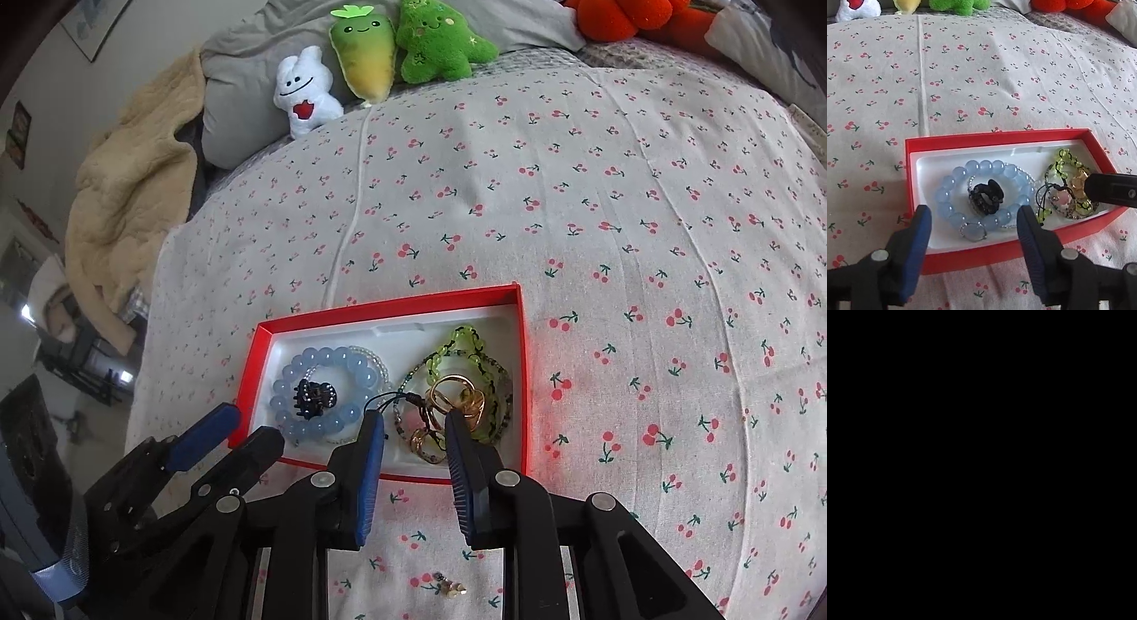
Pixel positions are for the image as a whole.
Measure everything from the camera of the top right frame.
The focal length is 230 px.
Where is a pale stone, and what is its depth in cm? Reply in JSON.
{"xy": [973, 232], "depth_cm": 14.5}
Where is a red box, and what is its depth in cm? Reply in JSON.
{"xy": [913, 158], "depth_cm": 17.3}
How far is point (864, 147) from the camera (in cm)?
21.7
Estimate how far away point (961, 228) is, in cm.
14.7
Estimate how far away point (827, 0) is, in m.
0.405
